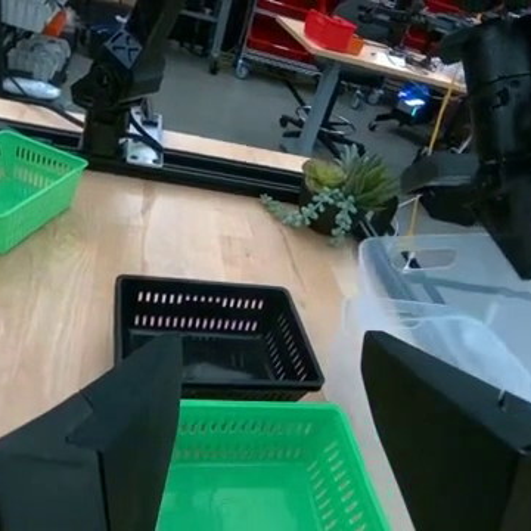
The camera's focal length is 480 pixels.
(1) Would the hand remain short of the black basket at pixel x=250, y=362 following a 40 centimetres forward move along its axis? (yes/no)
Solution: no
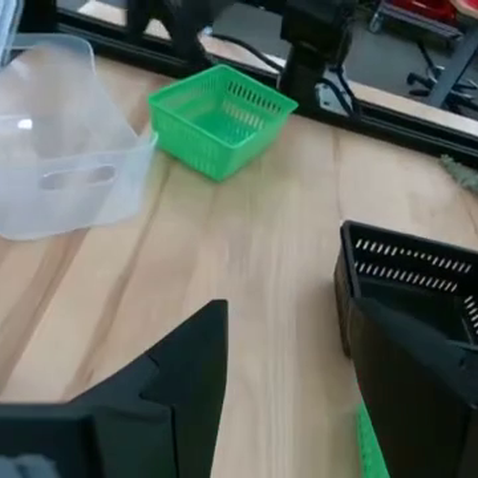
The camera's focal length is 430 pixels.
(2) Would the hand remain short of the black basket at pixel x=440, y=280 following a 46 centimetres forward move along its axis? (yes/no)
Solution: no
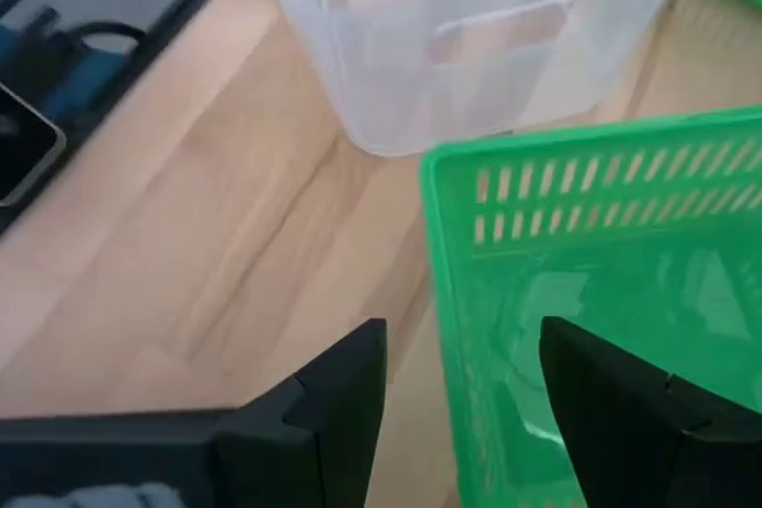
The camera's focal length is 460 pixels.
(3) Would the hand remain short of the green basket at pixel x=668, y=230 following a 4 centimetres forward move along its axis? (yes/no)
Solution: yes
